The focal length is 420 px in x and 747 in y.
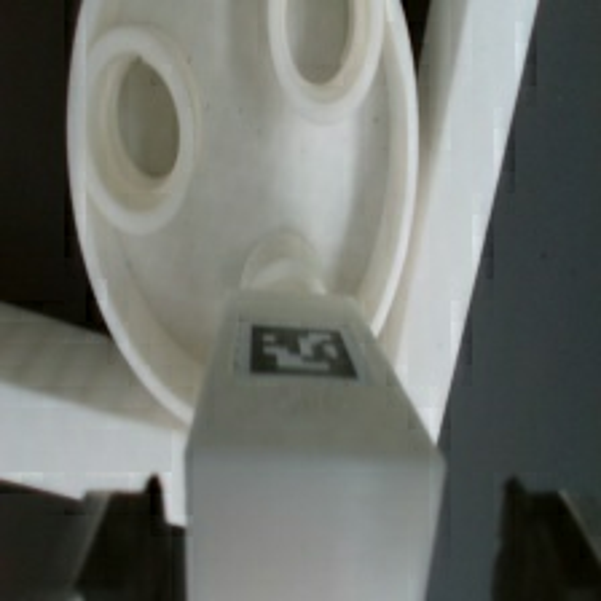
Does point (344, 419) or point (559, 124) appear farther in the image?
point (559, 124)

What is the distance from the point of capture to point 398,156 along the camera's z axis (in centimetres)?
13.7

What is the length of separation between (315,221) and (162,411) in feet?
0.208

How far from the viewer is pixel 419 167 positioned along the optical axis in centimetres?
13.5

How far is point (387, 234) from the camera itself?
5.54 inches

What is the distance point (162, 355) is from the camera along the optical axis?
0.141 meters

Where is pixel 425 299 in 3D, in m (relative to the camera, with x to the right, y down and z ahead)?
(0.039, 0.001, 0.138)

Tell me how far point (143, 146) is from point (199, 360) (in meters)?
0.046

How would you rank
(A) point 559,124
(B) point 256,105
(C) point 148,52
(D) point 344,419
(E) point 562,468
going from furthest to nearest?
(E) point 562,468
(A) point 559,124
(B) point 256,105
(C) point 148,52
(D) point 344,419

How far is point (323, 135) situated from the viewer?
5.60 inches

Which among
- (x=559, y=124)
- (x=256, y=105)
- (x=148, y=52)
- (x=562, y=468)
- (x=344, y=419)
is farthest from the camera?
(x=562, y=468)

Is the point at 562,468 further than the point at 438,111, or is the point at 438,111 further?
the point at 562,468

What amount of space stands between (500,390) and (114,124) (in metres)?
0.161

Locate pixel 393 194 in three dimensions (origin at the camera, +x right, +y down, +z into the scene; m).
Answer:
(0.029, -0.019, 0.140)

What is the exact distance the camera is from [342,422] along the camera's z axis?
64 mm

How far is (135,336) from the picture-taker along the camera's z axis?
0.436ft

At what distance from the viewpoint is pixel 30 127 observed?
0.146 meters

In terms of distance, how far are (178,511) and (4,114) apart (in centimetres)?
9.6

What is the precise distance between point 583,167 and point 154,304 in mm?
166

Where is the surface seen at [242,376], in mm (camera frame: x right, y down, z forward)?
(-11, 8, 74)

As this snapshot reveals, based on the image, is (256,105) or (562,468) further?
(562,468)

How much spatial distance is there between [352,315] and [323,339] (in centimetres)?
1.5

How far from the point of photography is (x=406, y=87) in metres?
0.128
